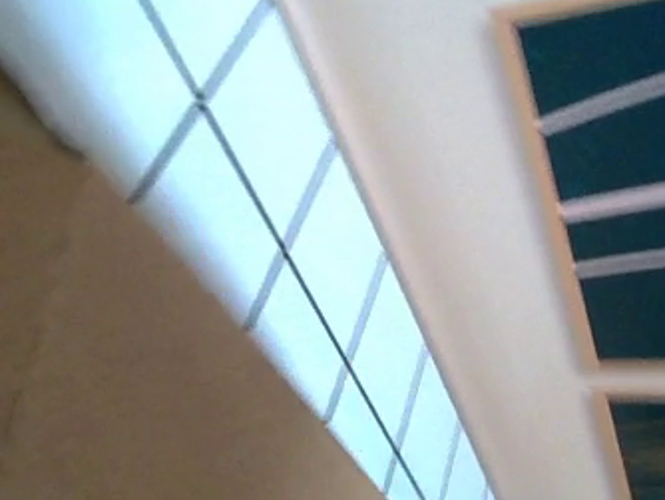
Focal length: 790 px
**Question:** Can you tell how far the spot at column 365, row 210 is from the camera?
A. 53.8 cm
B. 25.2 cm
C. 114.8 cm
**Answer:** A

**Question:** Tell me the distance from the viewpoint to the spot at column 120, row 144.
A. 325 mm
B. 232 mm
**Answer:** A

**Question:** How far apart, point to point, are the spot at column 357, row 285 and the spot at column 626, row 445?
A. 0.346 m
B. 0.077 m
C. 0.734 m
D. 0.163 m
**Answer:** A

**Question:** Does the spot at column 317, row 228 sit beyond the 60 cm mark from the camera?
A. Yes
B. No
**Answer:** B

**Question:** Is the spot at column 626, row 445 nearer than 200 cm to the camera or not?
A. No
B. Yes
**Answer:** B

